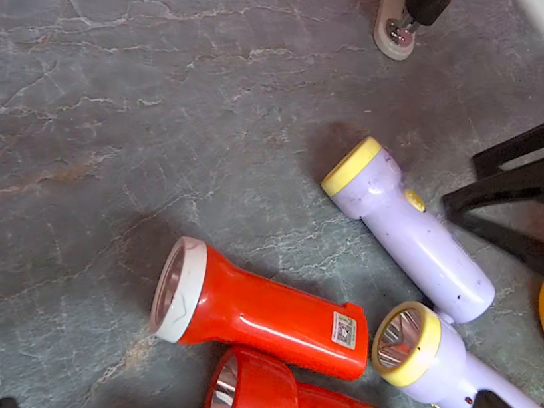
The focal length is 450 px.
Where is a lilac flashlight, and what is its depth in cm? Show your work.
Location: (364, 184)
Edges: (344, 158), (480, 314)
Apparent size = √((480 - 344)² + (314 - 158)²) = 207 px
True size ≈ 12.0 cm
Distance from the camera = focal length · true size / apparent size = 450 · 12.0 / 207 = 26.1 cm
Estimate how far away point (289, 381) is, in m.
0.216
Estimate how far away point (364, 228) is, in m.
0.311
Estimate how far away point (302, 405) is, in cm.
21.4
